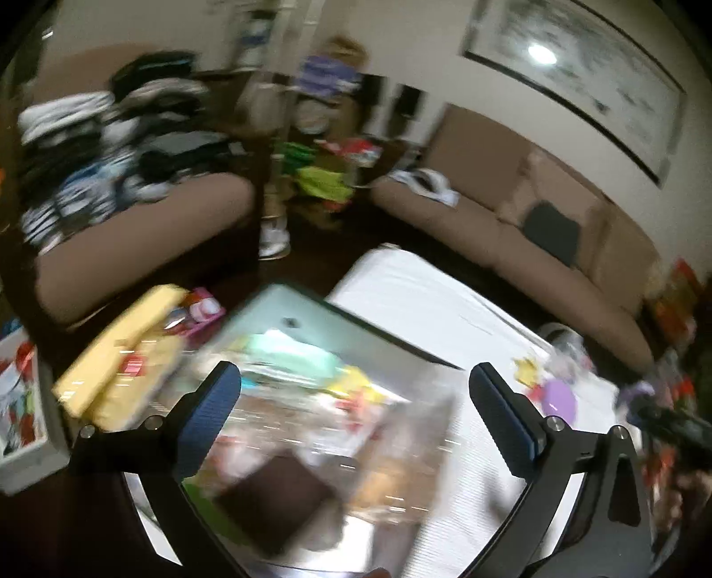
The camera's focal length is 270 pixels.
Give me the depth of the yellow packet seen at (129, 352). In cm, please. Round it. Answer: 16 centimeters
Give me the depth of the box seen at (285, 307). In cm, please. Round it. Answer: 40 centimeters
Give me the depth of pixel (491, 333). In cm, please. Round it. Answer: 58 centimeters
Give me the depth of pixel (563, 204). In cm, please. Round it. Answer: 115 centimeters
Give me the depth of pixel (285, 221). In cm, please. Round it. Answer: 145 centimeters
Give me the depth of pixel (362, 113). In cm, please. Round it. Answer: 159 centimeters
